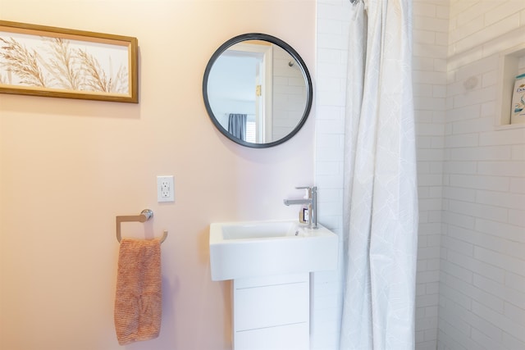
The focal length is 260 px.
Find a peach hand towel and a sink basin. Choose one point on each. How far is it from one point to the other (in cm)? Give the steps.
Peach hand towel: pixel (138, 291), depth ≈ 99.6 cm
Sink basin: pixel (270, 249), depth ≈ 94.0 cm
Gap across the image ≈ 53.6 cm
Depth gap = 99.6 − 94.0 = 5.6 cm
Distance = √(gap across the image² + depth gap²) = √(53.6² + 5.6²) = 53.9 cm
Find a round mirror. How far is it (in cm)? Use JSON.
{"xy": [257, 90], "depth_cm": 112.3}
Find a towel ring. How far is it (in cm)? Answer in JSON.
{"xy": [136, 219], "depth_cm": 99.3}
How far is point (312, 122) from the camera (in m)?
1.178
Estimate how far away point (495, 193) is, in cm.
112.9
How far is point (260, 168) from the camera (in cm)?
115.0
